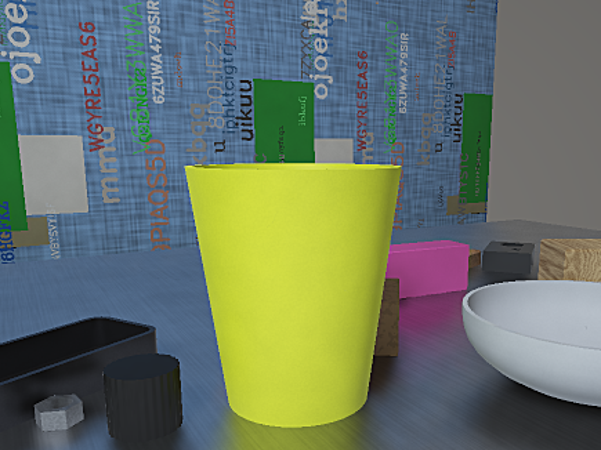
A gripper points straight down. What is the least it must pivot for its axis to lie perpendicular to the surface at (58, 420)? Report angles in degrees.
90
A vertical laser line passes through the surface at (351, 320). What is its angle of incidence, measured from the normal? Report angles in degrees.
82
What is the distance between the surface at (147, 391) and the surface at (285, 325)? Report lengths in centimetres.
6
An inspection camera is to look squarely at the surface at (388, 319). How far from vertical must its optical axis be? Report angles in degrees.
90
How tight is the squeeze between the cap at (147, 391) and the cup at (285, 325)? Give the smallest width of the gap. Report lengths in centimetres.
2
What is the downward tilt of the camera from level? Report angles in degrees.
7
